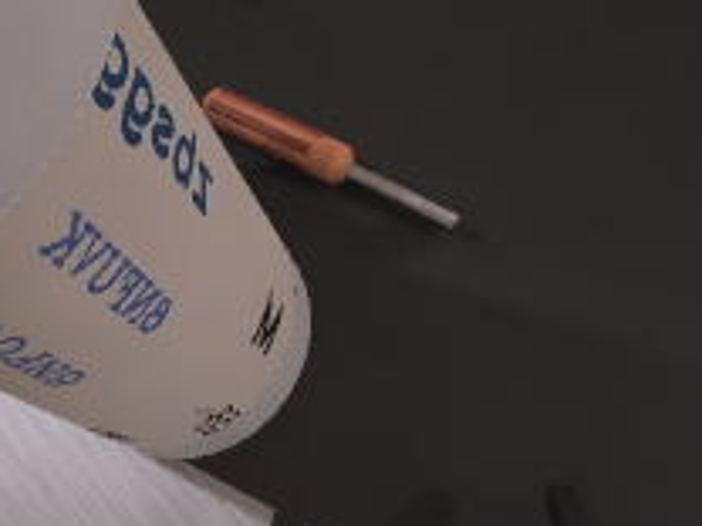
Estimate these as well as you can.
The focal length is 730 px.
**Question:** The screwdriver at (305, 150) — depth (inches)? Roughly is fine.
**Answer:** 8

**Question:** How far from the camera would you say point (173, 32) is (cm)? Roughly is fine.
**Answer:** 24

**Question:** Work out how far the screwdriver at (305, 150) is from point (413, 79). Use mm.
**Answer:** 42

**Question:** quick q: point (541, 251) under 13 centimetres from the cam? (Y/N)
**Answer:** N

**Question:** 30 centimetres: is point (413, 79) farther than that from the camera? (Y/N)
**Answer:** N

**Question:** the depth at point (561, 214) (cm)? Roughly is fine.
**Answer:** 18

